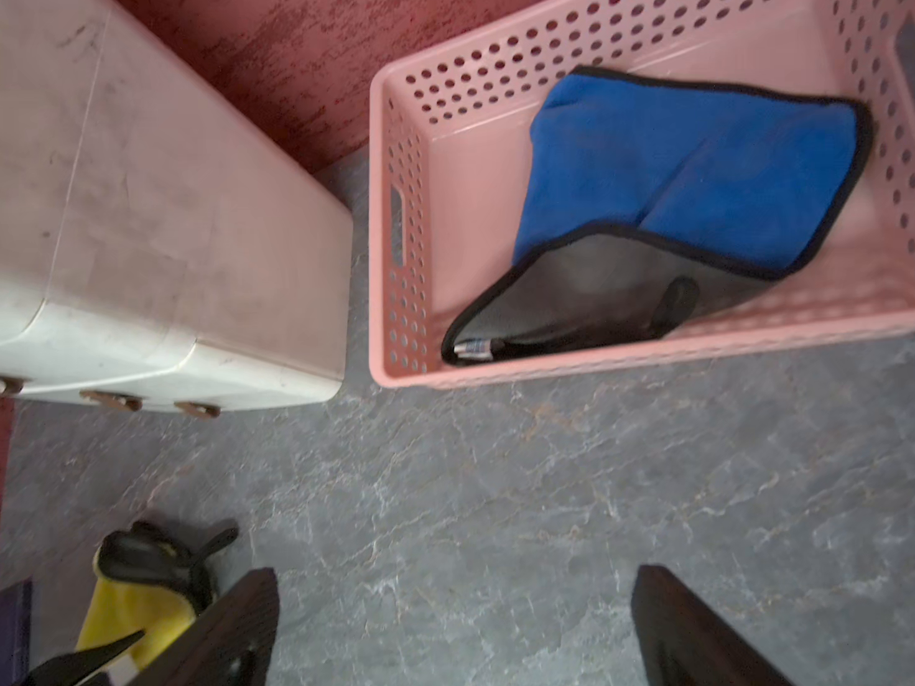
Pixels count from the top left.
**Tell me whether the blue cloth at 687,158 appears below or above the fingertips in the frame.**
above

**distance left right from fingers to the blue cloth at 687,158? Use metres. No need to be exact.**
0.17 right

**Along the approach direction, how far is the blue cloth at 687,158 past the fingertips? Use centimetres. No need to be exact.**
28

